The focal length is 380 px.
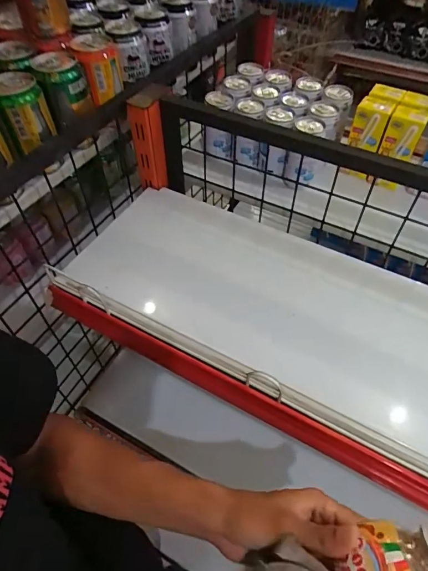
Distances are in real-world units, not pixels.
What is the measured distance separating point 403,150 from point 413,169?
179mm

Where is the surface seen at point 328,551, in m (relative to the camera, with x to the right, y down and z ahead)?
(0.081, 0.190, 0.273)

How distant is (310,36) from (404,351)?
1364 millimetres

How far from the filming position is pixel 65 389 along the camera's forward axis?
76.8 centimetres

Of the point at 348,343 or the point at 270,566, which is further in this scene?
the point at 348,343

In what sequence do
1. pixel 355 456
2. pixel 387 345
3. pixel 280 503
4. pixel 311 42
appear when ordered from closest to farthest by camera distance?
pixel 280 503 < pixel 355 456 < pixel 387 345 < pixel 311 42

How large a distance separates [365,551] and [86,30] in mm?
702

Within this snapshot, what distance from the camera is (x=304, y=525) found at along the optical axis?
297 millimetres

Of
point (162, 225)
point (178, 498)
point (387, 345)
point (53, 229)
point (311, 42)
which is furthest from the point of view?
point (311, 42)

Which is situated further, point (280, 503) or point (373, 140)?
point (373, 140)

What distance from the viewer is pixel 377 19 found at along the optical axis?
4.540 feet

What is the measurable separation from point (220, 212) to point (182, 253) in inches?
4.10

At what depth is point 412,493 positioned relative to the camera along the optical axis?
15.45 inches

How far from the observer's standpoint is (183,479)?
0.369 metres

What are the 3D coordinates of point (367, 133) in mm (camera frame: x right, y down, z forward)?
(238, -236, 595)

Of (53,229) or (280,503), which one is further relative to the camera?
(53,229)

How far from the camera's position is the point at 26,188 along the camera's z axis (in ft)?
1.682

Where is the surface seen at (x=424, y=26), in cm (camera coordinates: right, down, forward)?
(74.2, -91.0, 135.2)

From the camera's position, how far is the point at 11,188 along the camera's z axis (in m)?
0.471

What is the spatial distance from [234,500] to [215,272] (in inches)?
11.47

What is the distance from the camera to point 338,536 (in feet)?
0.901

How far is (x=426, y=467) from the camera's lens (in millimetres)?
379

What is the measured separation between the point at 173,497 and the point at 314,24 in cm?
148.9
